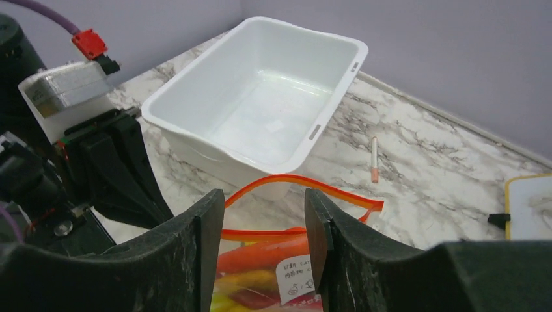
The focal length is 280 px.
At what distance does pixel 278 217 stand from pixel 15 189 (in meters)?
0.437

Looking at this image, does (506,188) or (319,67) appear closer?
(506,188)

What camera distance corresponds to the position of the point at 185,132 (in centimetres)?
46.4

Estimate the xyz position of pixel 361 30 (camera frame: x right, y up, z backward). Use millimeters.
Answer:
(223, 340, -750)

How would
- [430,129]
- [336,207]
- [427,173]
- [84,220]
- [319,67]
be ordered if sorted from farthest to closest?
[319,67] → [430,129] → [427,173] → [84,220] → [336,207]

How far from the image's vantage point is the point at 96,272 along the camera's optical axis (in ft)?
0.147

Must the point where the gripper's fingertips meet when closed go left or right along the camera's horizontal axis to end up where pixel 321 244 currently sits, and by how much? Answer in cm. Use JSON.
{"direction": "right", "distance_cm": 2.3}

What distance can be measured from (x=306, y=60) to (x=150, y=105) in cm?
40.4

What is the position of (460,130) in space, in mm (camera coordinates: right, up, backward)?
(434, 66, -666)

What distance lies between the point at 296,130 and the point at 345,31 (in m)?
0.345

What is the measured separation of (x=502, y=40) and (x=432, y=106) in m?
0.200

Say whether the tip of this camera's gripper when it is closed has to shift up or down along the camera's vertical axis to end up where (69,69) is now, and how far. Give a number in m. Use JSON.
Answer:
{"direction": "up", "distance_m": 0.080}

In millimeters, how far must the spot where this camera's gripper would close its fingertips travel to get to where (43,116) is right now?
177

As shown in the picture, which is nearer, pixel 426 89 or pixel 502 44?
pixel 502 44

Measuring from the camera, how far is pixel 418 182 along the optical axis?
57.6cm

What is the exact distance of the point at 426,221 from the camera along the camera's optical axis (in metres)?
0.521

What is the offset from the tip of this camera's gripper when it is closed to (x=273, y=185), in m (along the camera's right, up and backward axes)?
(-0.002, -0.031, -0.353)

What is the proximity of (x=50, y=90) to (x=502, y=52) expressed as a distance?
737mm

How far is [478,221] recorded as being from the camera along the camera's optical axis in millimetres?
520

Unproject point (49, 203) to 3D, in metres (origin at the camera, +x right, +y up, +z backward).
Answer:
(-0.427, -0.084, -0.520)

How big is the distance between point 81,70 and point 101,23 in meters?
0.651

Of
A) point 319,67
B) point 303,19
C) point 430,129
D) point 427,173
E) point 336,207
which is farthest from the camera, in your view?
point 303,19

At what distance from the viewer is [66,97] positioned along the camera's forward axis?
19.5 centimetres

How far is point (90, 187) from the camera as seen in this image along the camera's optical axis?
250 mm

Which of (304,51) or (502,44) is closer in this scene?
(502,44)

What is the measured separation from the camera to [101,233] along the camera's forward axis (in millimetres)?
511

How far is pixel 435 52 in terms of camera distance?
655mm
